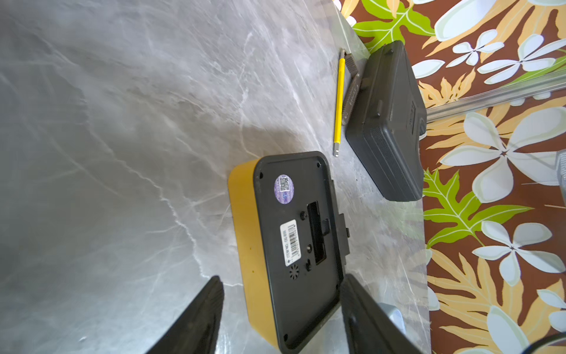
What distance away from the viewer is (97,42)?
0.123 metres

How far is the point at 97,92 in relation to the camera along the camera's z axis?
4.75 inches

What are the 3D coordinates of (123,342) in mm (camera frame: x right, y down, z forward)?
(-94, 93, 118)

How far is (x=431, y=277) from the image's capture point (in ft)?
1.957

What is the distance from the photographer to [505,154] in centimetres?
54.2

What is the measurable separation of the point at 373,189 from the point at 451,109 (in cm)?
50.6

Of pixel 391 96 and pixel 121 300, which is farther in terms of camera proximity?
pixel 391 96

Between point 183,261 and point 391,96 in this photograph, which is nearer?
point 183,261

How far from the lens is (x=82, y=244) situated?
110 mm

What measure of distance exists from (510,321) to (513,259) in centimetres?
13.6

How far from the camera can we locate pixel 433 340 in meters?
0.563

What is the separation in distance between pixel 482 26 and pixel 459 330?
690 mm

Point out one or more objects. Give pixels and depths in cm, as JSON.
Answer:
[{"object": "paper barcode label", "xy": [291, 242], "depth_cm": 16.8}, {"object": "alarm", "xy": [294, 300], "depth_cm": 16.4}]

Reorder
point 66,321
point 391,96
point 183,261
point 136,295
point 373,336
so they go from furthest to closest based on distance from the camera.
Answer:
point 391,96, point 183,261, point 136,295, point 66,321, point 373,336

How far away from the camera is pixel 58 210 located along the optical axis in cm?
10.5

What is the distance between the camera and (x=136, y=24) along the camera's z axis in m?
0.138

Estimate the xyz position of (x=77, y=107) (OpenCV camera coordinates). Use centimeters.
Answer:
(-11.7, -3.6, 11.4)

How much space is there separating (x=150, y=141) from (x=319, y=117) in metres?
0.209
